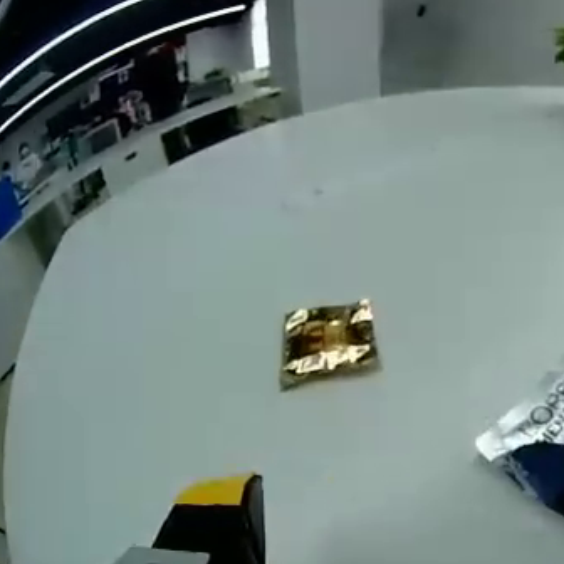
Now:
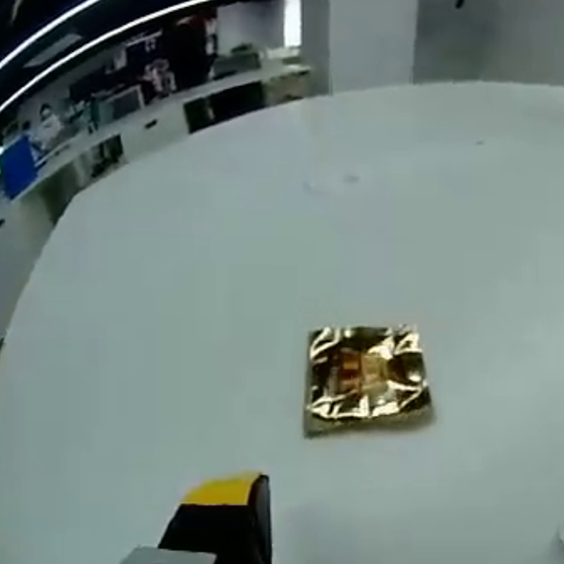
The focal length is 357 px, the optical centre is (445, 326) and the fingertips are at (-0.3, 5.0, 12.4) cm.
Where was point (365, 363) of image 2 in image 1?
[327, 331]
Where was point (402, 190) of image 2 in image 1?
[363, 198]
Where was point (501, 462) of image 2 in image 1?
[433, 394]
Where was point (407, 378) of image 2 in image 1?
[361, 339]
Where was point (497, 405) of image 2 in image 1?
[432, 353]
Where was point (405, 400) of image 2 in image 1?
[358, 354]
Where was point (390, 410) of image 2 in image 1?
[346, 361]
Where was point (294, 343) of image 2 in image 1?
[271, 324]
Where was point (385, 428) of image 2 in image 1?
[343, 376]
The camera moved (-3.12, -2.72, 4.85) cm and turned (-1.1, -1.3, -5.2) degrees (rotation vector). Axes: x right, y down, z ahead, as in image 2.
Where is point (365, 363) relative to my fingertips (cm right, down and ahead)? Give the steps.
In image 1: (327, 331)
Lens distortion: small
Without the rotation = (327, 331) rotated by (1.1, 1.3, 5.2) degrees = (336, 314)
Shift in y = 314 - 363 = -49 px
Pixels from centre = 314 - 326 = -12 px
Depth = (focal length · move down - pixels from centre · move ahead) / shift = (357 · (-2.72) - (-12) · 4.85) / (-49) = (-971.04 - (-58.2)) / (-49) = -912.84 / (-49) = 18.6 cm
Right of the camera ≈ -4.3 cm
Down from the camera ≈ 2.0 cm
Offset = (right, down, depth) - fingertips = (-4.3, 2.0, 18.6) - (-0.3, 5.0, 12.4) = (-4.0, -3.0, 6.2) cm
Between the fingers? no
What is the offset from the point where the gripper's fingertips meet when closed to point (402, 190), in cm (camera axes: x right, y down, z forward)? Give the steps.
In image 1: (363, 198)
Lens distortion: too large to triangulate
Depth by eye ≈ 31.9 cm
Right of the camera ≈ -4.1 cm
Down from the camera ≈ -12.9 cm
Offset = (right, down, depth) - fingertips = (-4.1, -12.9, 31.9) - (-0.3, 5.0, 12.4) = (-3.8, -17.9, 19.5) cm
Between the fingers? no
